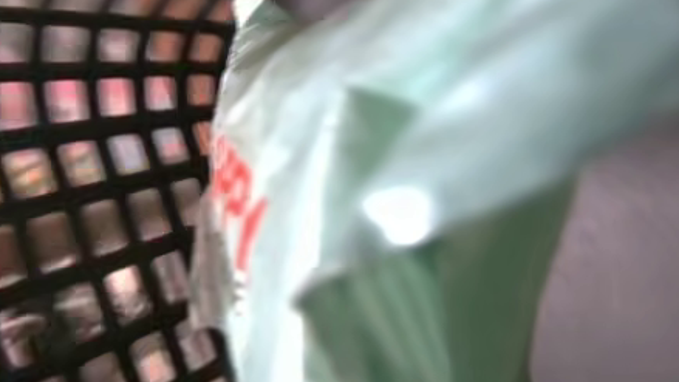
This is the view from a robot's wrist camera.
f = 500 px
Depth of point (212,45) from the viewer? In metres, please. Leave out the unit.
0.258
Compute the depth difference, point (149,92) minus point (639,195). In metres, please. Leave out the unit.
0.107
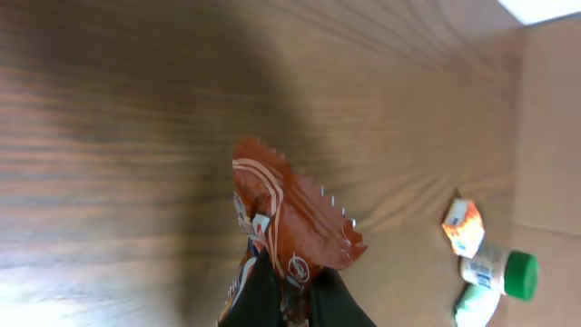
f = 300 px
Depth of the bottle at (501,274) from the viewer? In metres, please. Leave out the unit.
0.421
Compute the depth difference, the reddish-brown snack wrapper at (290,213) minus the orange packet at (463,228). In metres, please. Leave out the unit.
-0.328
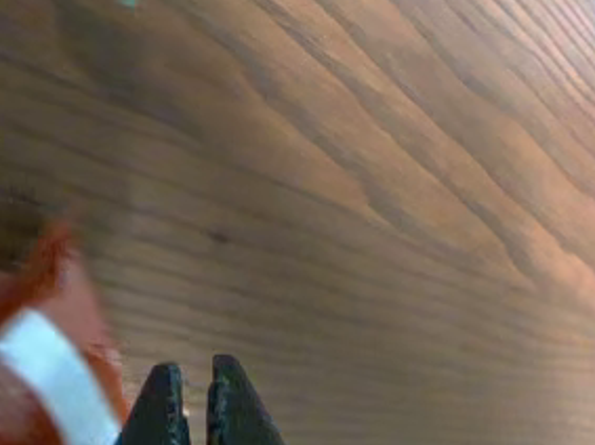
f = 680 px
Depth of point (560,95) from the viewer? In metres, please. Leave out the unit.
0.278
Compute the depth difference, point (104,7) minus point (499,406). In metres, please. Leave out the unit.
-0.136
